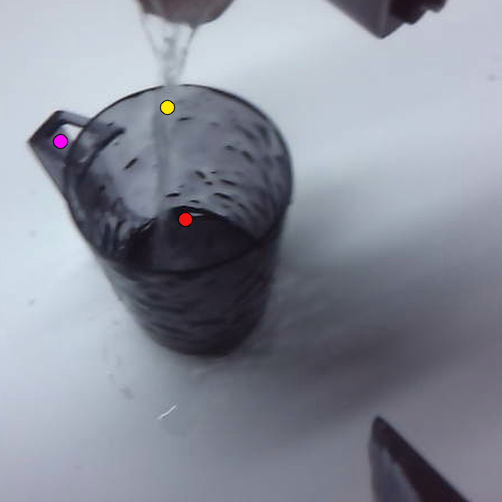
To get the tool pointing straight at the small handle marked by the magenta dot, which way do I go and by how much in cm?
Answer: 5.1 cm to the left, then 1.4 cm up
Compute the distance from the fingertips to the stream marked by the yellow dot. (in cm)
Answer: 13.0 cm
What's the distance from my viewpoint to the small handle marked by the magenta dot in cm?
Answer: 19.6 cm
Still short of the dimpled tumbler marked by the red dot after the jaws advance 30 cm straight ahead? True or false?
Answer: false
